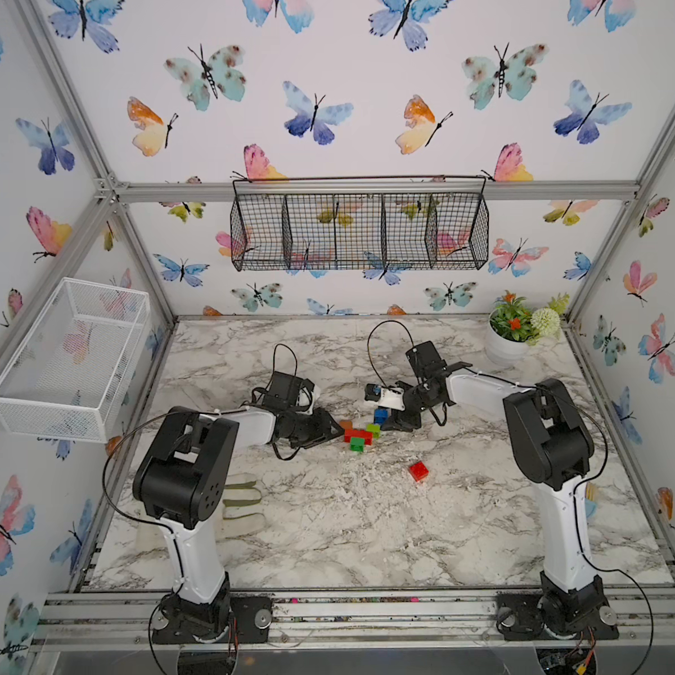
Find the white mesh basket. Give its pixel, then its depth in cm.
(77, 360), 88.0 cm
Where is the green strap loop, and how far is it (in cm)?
(237, 502), 89.0 cm
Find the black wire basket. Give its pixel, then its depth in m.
(295, 223), 1.002 m
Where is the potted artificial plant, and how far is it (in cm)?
(514, 328), 100.8 cm
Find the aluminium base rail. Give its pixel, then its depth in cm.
(68, 622), 76.1 cm
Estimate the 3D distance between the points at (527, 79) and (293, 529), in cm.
99.1
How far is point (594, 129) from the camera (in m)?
0.877
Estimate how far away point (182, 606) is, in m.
0.644
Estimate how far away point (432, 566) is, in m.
0.815
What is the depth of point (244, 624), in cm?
74.6
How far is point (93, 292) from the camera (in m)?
0.775
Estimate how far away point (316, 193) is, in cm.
94.1
